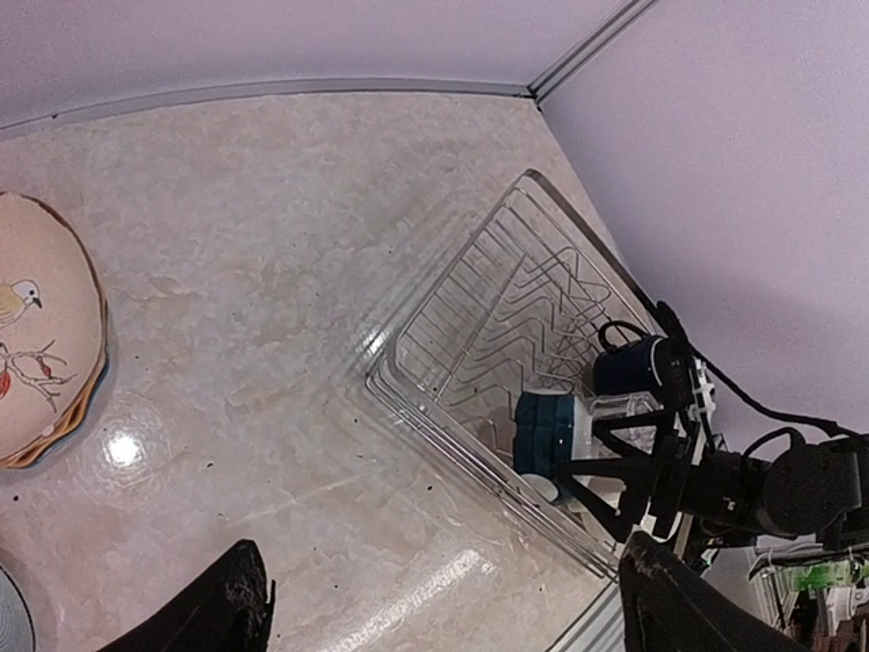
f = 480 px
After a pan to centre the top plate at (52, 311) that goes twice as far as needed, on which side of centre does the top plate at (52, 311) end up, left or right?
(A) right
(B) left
(A) right
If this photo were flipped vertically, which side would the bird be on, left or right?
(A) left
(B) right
(A) left
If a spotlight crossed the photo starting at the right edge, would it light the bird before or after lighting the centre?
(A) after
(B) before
(A) after
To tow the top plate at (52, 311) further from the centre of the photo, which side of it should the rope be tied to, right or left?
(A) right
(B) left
(B) left
